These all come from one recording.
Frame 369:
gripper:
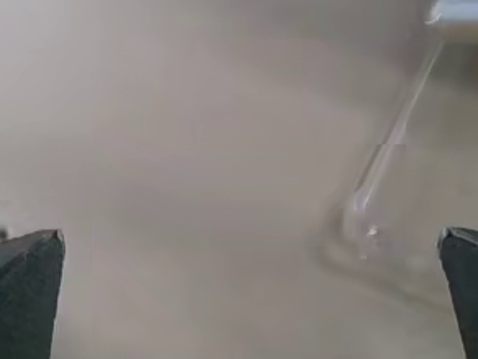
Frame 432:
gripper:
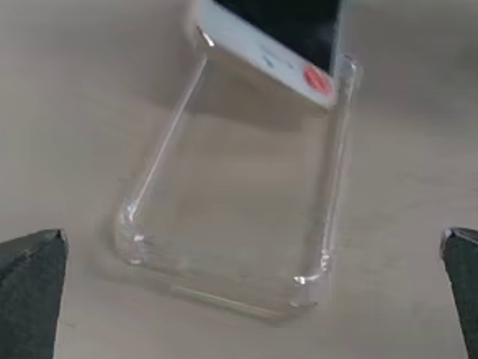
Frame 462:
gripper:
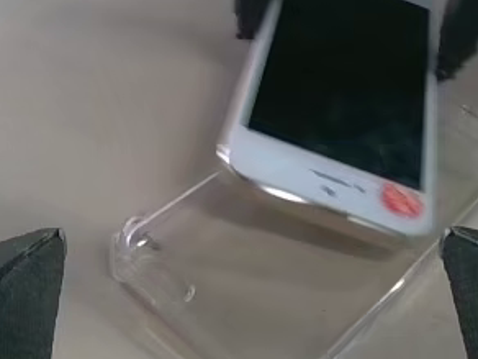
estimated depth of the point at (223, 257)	153 millimeters
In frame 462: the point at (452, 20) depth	188 millimeters
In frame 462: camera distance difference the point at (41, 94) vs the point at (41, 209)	33 millimeters
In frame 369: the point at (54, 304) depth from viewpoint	96 millimeters
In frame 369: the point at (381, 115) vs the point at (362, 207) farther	The point at (381, 115)
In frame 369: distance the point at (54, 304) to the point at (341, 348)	66 millimeters
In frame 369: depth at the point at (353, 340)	138 millimeters
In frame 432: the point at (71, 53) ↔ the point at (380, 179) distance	115 millimeters
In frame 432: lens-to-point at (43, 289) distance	89 millimeters
